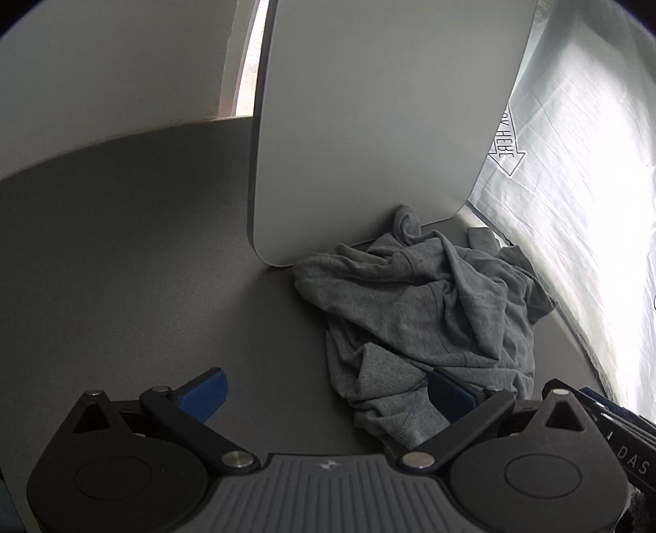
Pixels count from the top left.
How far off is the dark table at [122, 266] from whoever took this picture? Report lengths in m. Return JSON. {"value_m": 0.257}
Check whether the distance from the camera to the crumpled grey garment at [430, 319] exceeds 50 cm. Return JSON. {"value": false}
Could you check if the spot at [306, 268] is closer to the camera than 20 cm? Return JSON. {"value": false}
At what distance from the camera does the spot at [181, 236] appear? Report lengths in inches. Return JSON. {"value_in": 11.7}
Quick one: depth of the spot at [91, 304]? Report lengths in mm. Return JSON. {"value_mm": 227}
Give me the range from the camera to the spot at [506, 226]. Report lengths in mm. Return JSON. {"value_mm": 470}
